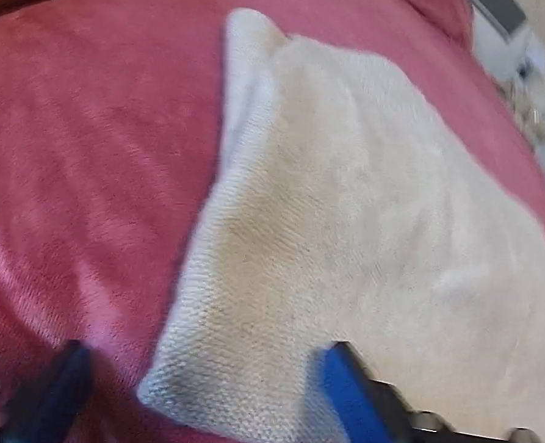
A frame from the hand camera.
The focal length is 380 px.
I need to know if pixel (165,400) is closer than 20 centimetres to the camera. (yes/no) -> yes
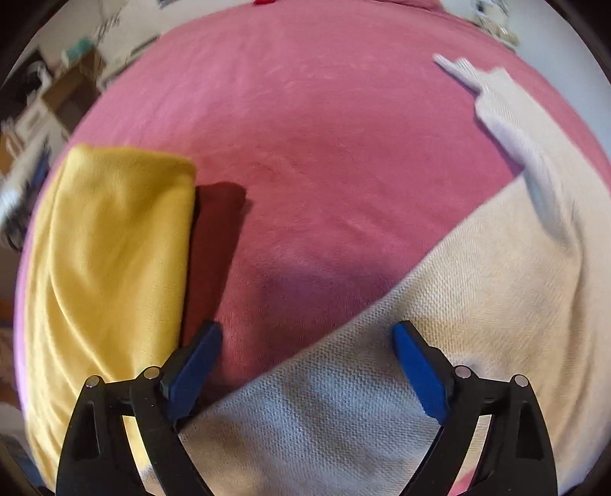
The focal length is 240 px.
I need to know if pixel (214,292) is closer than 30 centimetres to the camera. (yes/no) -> yes
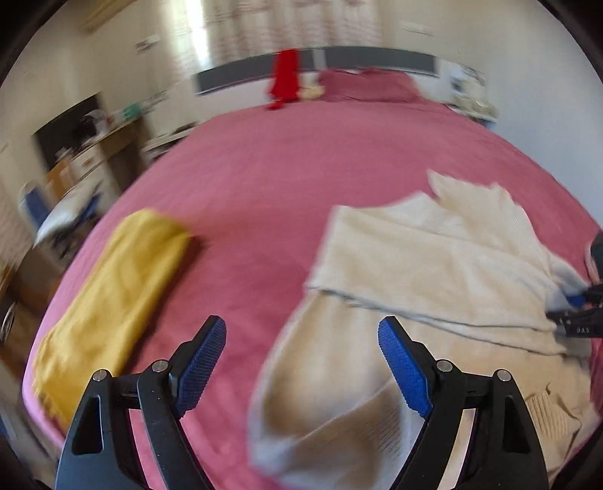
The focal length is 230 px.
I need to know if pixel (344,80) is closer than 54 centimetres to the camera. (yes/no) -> no
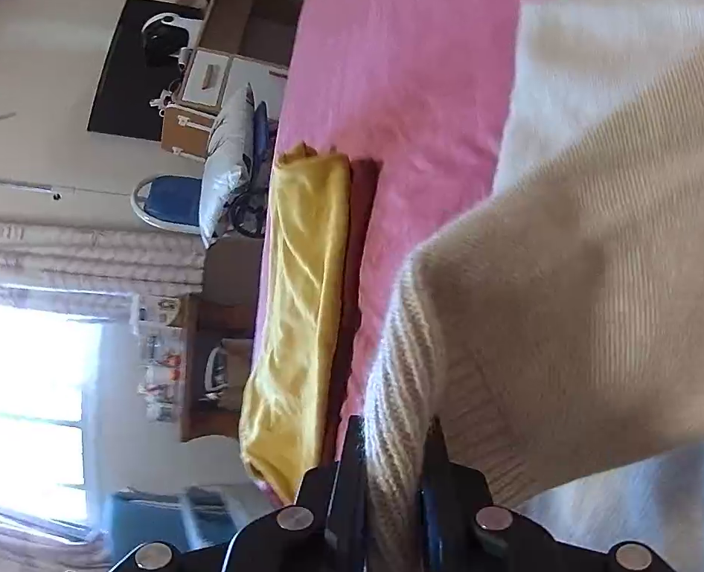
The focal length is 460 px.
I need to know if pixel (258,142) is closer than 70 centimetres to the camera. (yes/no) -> no
